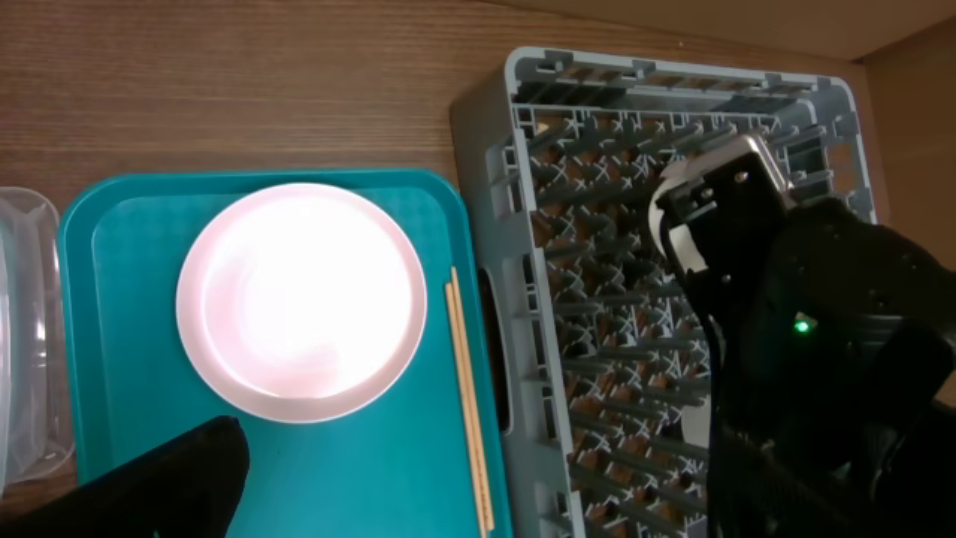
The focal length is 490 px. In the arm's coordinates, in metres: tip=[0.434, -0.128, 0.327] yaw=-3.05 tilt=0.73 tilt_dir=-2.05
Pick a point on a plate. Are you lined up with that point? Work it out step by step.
Plate: pixel (300, 301)
Where the gripper would land, going straight down: (300, 362)
Offset right in the picture ≈ -0.003 m
Offset up in the picture ≈ 0.048 m
Picture right, in the arm's axes = (cos(yaw), sin(yaw)) = (cos(-3.05), sin(-3.05)) = (-0.996, -0.091)
Picture up, in the arm's axes = (-sin(yaw), cos(yaw)) = (0.091, -0.996)
Move = offset right × picture right + offset up × picture up = -0.003 × (-0.996, -0.091) + 0.048 × (0.091, -0.996) = (0.007, -0.048) m
Target = tip + move = (0.434, -0.128) + (0.007, -0.048) = (0.441, -0.176) m
Length of the move = √(0.007² + (-0.048)²) = 0.049 m
Lined up (within 0.02 m)? 0.049 ≥ 0.02, so no
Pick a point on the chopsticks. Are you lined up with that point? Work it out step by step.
Chopsticks: pixel (466, 404)
Where the gripper would land, going straight down: (300, 362)
Offset right in the picture ≈ 0.144 m
Offset up in the picture ≈ -0.038 m
Picture right, in the arm's axes = (cos(yaw), sin(yaw)) = (cos(-3.05), sin(-3.05)) = (-0.996, -0.091)
Picture up, in the arm's axes = (-sin(yaw), cos(yaw)) = (0.091, -0.996)
Move = offset right × picture right + offset up × picture up = 0.144 × (-0.996, -0.091) + (-0.038) × (0.091, -0.996) = (-0.147, 0.025) m
Target = tip + move = (0.434, -0.128) + (-0.147, 0.025) = (0.287, -0.103) m
Length of the move = √((-0.147)² + 0.025²) = 0.149 m
Lined up (within 0.02 m)? 0.149 ≥ 0.02, so no
